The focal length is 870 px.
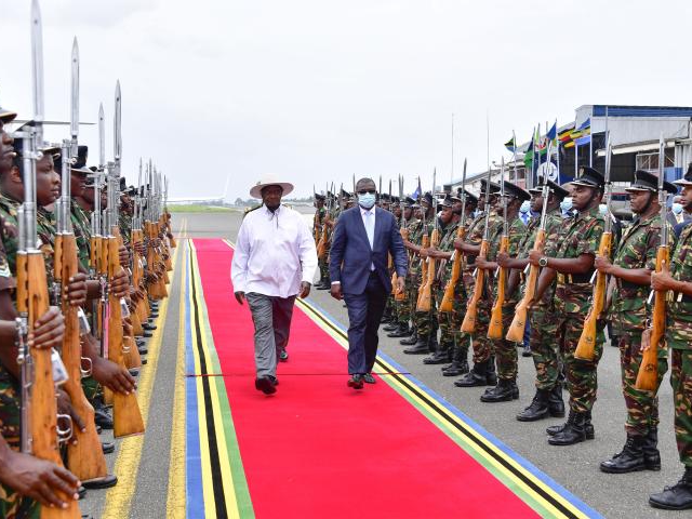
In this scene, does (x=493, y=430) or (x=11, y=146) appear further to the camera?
(x=493, y=430)

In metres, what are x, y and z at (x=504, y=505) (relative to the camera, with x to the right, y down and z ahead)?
(0.99, 1.53, 5.44)

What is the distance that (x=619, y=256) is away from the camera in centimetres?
673

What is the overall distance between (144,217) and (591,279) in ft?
46.2

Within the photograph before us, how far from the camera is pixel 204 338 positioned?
40.1 feet

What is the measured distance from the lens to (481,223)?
1009cm

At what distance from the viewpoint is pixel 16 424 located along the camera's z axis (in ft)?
10.5

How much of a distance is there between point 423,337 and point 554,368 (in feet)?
13.1

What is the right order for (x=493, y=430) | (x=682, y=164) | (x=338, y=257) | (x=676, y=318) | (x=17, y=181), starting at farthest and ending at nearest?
1. (x=682, y=164)
2. (x=338, y=257)
3. (x=493, y=430)
4. (x=676, y=318)
5. (x=17, y=181)

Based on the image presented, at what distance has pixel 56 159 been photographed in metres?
6.02

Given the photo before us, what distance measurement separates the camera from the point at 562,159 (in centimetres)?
3048

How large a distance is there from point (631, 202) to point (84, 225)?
4332 millimetres

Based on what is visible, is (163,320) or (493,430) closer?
(493,430)

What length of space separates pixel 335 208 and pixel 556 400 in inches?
564

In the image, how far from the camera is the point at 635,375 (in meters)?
6.40

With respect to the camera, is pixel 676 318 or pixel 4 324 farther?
pixel 676 318

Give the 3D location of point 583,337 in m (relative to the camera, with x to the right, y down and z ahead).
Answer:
(1.87, 0.62, 6.86)

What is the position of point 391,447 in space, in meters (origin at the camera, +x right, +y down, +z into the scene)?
(0.36, 1.45, 6.75)

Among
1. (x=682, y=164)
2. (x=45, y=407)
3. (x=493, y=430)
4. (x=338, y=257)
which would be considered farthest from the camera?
(x=682, y=164)

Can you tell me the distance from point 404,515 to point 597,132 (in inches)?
1166

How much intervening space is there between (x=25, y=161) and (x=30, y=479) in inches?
40.6

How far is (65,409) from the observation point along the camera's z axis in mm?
3524

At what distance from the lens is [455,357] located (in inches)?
392
